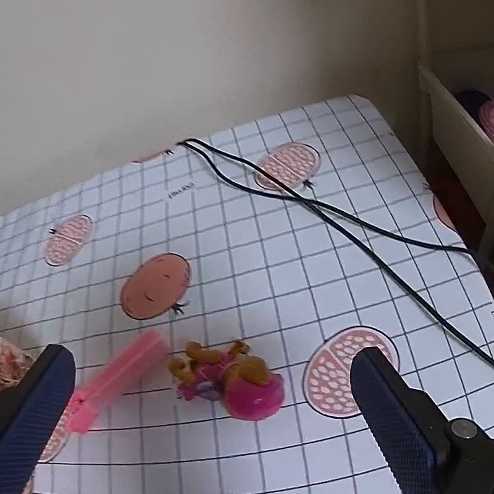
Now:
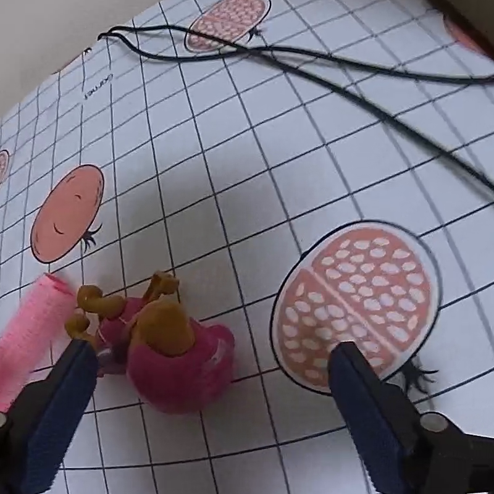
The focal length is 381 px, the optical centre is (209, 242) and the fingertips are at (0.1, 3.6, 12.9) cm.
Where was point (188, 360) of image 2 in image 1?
[266, 390]
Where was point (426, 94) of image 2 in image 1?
[410, 253]
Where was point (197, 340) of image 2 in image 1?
[272, 379]
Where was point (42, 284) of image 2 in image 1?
[148, 335]
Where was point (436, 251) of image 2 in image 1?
[399, 347]
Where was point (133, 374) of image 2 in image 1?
[229, 398]
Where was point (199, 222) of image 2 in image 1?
[262, 313]
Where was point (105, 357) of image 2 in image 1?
[206, 387]
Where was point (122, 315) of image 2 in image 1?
[220, 362]
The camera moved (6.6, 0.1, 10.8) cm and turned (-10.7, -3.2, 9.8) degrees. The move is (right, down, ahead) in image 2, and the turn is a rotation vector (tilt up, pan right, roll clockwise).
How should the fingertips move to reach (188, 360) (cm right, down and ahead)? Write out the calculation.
In image 1: (266, 390)
Lens distortion: too large to triangulate
Depth ≈ 12.1 cm
Right of the camera ≈ -0.7 cm
Down from the camera ≈ 3.9 cm
From the fingertips = (right, down, depth) − fingertips = (-0.7, 3.9, 12.1) − (0.1, 3.6, 12.9) = (-0.8, 0.3, -0.8) cm
Would closing now pinch that exact spot? yes
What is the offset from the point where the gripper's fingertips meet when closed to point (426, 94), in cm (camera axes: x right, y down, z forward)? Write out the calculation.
In image 1: (410, 253)
Lens distortion: too large to triangulate
Depth ≈ 15.0 cm
Right of the camera ≈ 10.4 cm
Down from the camera ≈ -7.1 cm
From the fingertips = (right, down, depth) − fingertips = (10.4, -7.1, 15.0) − (0.1, 3.6, 12.9) = (10.3, -10.7, 2.1) cm
Would closing now pinch that exact spot? no
